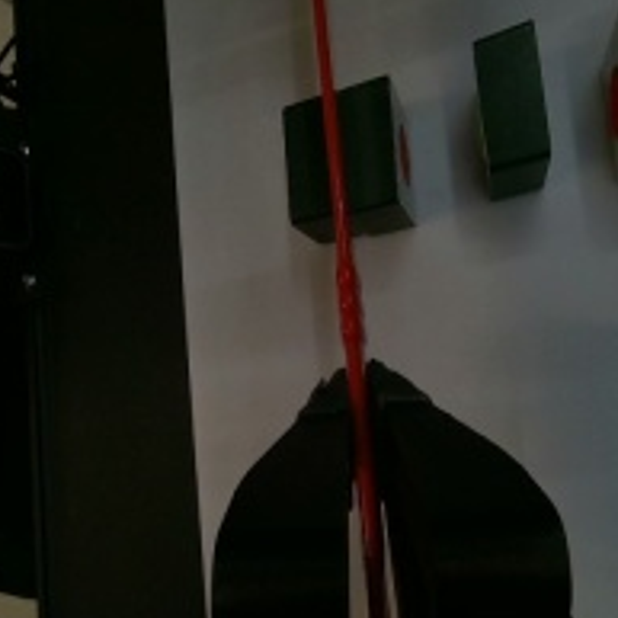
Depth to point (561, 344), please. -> 19.4 cm or so.
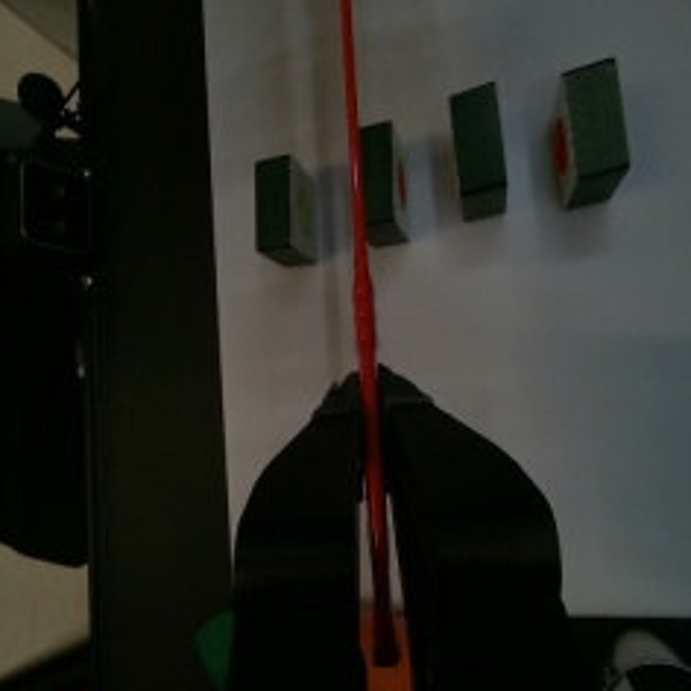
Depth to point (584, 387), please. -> 22.0 cm or so.
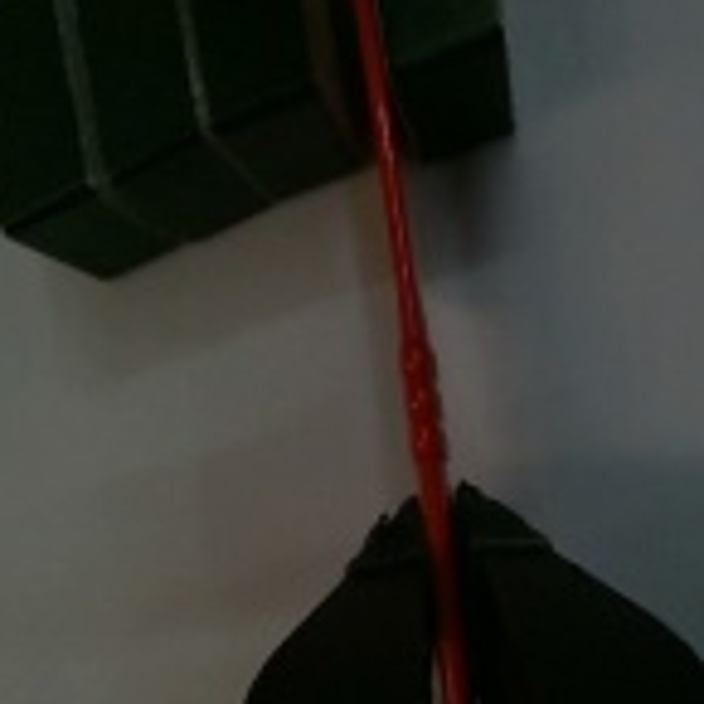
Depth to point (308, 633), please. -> 9.0 cm or so.
